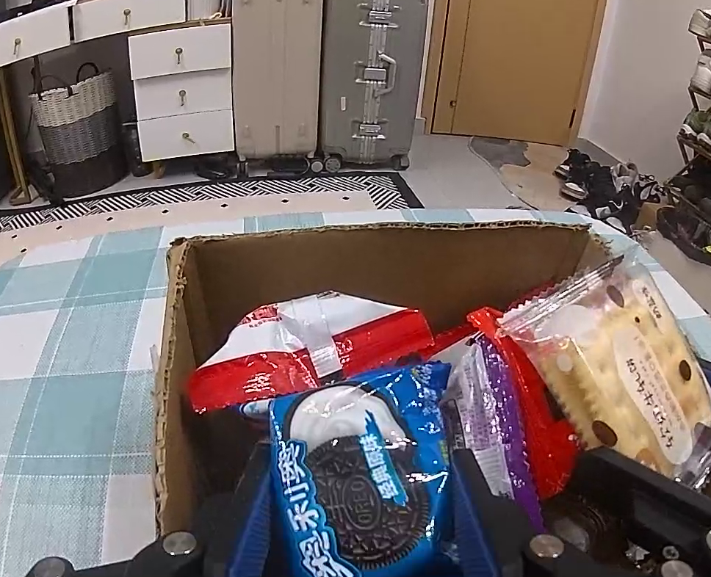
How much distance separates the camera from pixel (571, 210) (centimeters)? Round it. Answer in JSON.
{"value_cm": 192}
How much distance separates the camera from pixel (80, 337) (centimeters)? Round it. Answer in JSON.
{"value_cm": 33}
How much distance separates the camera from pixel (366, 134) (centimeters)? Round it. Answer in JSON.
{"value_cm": 192}
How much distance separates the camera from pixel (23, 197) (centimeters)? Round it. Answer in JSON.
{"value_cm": 183}
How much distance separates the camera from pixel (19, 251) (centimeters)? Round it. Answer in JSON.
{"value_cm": 143}
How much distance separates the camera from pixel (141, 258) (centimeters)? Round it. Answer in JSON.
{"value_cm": 43}
